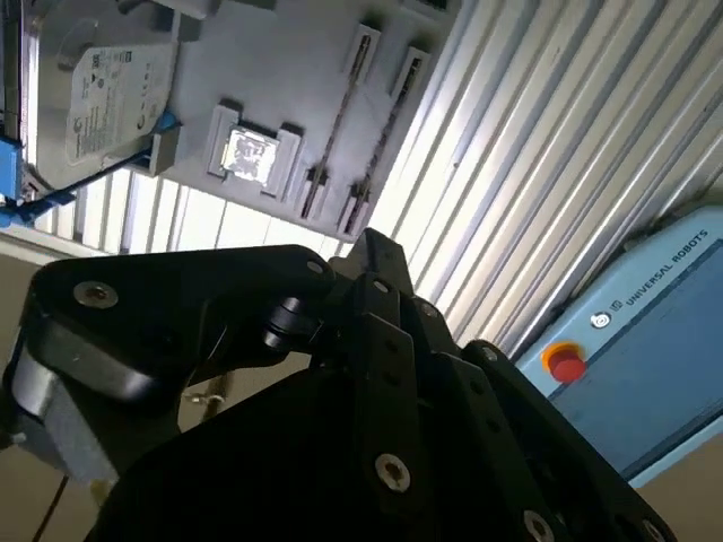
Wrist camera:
### Measure the width of the square silver processor chip seen at (250, 153) from the image. In inches, please. Leave out the unit.
1.4

### What distance separates the square silver processor chip seen at (250, 153) from the white label seen at (121, 84) in inches? Leave out the unit.
3.9

### What's the camera depth reading for the white label in inches? Leave out the unit.
9.9

### Tell me the distance from the viewpoint to the square silver processor chip seen at (250, 153). In inches, please. Leave out the unit.
13.1

